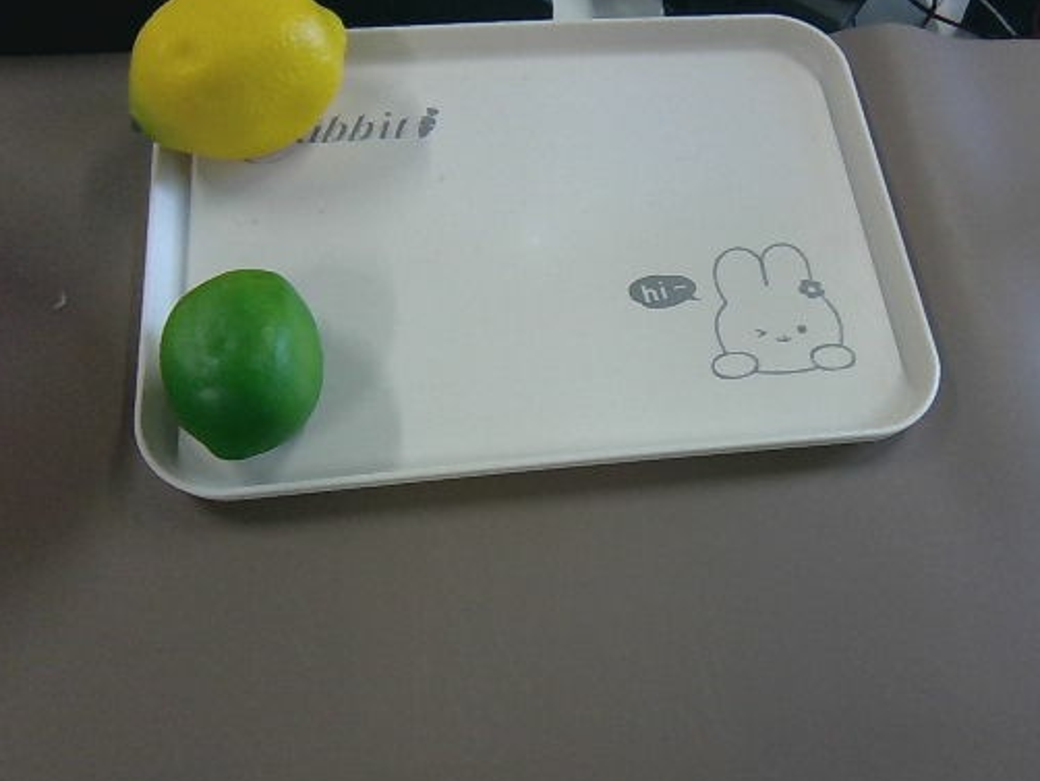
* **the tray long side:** 299 millimetres
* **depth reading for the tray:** 394 millimetres
